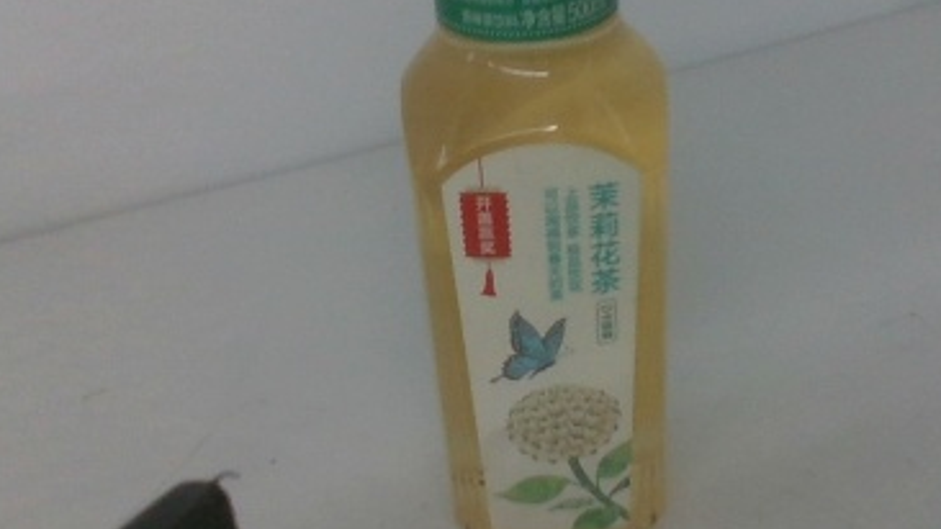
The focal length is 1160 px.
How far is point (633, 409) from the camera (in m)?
0.288
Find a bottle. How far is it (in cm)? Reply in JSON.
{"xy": [533, 78], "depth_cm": 24.3}
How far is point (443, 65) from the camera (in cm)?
25.1
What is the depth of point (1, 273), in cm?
44.0
